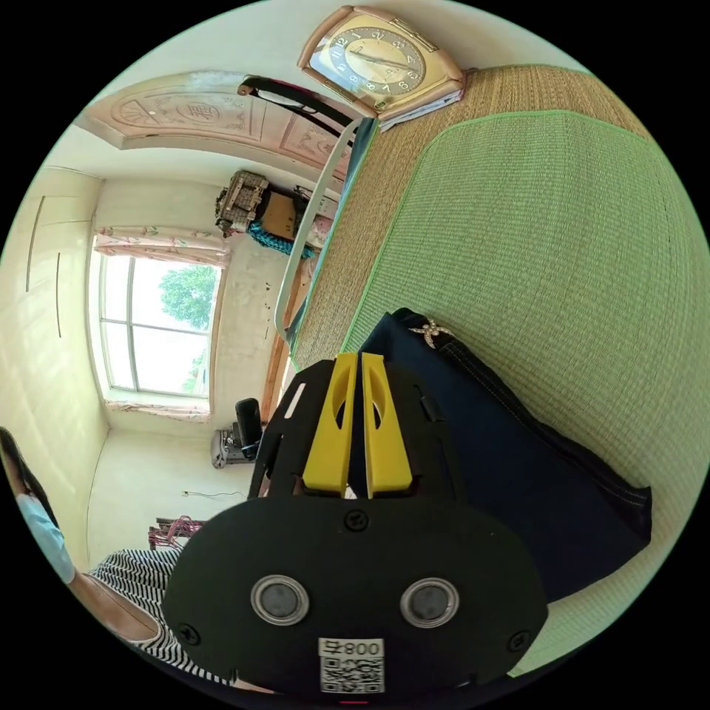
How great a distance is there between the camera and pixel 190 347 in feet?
10.108

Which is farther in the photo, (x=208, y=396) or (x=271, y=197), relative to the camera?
(x=208, y=396)

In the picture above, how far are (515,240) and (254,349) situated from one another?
156.33 inches

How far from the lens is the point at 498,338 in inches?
9.74

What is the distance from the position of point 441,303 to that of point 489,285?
0.289ft

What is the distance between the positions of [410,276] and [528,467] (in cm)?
37.8

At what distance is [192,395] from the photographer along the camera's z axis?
11.527 feet

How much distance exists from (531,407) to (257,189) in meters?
2.645

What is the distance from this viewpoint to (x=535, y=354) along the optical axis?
20.4 centimetres

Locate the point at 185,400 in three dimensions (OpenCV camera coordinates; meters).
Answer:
(-3.661, 0.803, 3.448)

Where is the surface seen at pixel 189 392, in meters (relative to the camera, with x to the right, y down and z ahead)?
(-3.509, 0.623, 3.454)

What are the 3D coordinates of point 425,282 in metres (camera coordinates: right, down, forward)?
(0.121, -0.147, 0.366)

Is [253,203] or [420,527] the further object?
[253,203]

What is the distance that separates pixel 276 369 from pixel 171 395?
7.898ft

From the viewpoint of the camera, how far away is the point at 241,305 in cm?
306.4

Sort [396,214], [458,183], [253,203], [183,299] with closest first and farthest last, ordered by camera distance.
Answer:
[458,183], [396,214], [253,203], [183,299]

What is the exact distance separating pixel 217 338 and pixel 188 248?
5.151 feet

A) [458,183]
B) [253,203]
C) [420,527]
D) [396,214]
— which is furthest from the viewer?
[253,203]

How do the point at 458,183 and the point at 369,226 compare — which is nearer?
the point at 458,183

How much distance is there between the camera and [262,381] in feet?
12.903

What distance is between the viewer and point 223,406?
147.35 inches

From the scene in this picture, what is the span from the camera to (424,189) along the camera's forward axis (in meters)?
0.372

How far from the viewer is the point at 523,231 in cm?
21.6
